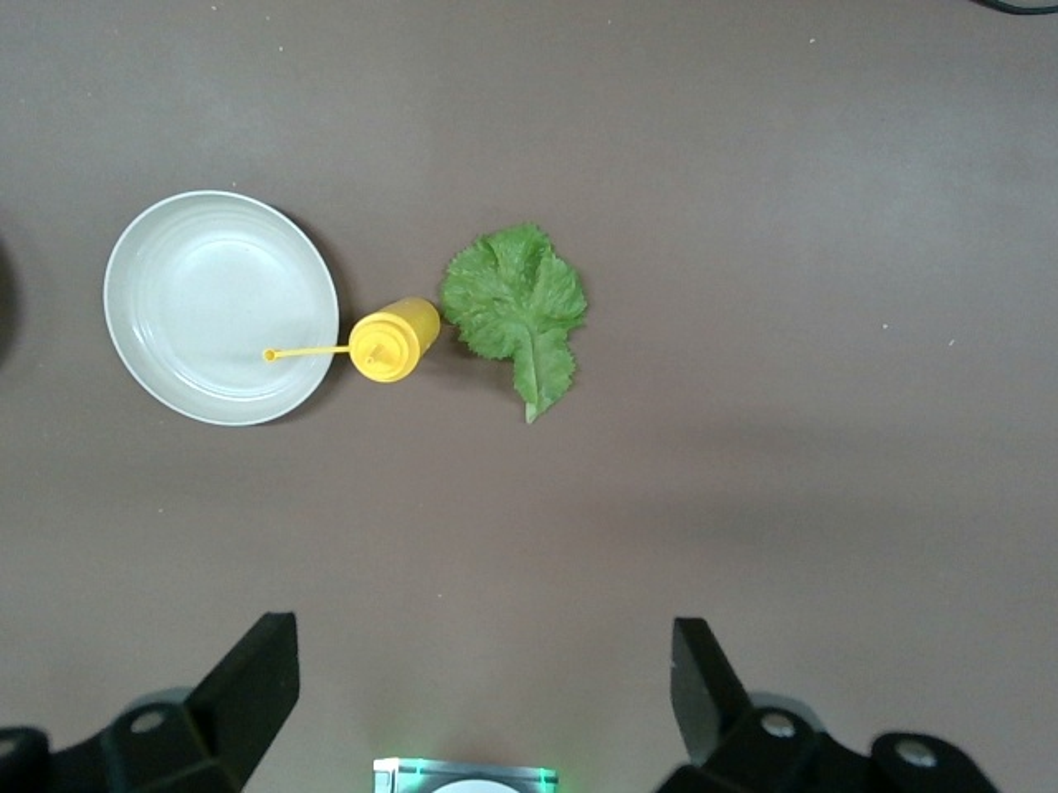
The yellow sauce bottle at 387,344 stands 155 mm high.
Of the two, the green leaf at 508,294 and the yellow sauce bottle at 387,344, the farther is the green leaf.
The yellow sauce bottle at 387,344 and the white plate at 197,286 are 245 mm apart.
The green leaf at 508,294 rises 21 mm from the table.
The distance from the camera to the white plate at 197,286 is 551 mm.
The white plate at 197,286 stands 23 mm high.
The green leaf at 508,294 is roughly 142 mm across.
